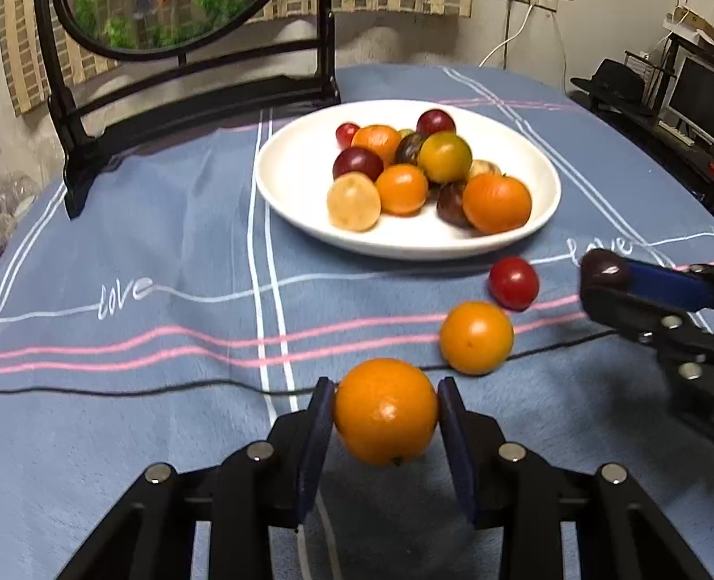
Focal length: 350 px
The extra depth of the spot at pixel [434, 84] over the spot at pixel [241, 54] is 5 in.
The extra depth of the spot at pixel [407, 126] over the spot at pixel [337, 403] is 9 in.
The segment joining the spot at pixel [407, 126] and the spot at pixel [118, 367] has a length of 14 in.
